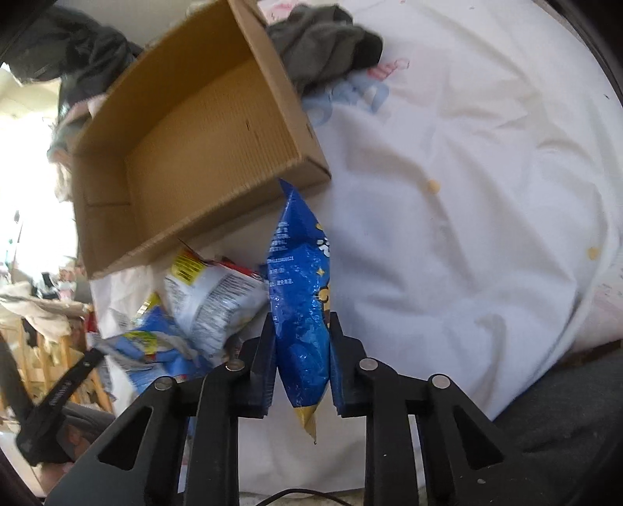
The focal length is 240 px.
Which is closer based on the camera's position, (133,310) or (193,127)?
(193,127)

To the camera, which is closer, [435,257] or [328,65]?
[435,257]

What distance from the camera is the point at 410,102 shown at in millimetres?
177

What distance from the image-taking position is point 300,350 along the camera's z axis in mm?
95

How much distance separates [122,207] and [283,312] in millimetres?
317

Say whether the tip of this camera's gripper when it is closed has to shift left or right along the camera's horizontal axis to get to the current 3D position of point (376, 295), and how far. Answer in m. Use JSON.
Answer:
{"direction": "right", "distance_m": 0.052}

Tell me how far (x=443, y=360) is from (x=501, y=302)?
2.33 inches

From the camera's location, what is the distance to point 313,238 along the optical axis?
10.6 centimetres

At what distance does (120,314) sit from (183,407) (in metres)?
0.18

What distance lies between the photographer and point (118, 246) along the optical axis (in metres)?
0.25

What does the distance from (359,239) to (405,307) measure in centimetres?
6.1

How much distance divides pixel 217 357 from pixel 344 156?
0.648 feet

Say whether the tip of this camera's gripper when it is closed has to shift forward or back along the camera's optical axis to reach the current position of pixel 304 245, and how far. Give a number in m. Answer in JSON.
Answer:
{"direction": "back", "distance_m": 0.024}

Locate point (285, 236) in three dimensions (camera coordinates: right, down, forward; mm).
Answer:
(-7, -10, 105)

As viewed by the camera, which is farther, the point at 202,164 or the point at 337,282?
the point at 202,164

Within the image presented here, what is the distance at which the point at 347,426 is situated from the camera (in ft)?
0.49

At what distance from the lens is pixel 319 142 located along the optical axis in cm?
21.2

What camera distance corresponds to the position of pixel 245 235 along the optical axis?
220mm

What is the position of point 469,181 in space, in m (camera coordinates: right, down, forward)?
(0.125, -0.058, 0.141)

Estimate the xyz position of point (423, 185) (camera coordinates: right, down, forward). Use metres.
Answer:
(0.091, -0.055, 0.158)

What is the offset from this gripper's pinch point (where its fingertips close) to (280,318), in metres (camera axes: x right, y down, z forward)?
(-0.010, -0.011, -0.029)

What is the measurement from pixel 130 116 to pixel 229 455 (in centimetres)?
33.5

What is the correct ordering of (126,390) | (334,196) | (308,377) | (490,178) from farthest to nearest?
1. (126,390)
2. (334,196)
3. (490,178)
4. (308,377)

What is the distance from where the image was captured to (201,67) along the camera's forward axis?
0.596 feet

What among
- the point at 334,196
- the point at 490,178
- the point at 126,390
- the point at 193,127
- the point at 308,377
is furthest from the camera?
the point at 126,390

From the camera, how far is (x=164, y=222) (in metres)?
0.27

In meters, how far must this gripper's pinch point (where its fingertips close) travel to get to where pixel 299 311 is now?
0.03
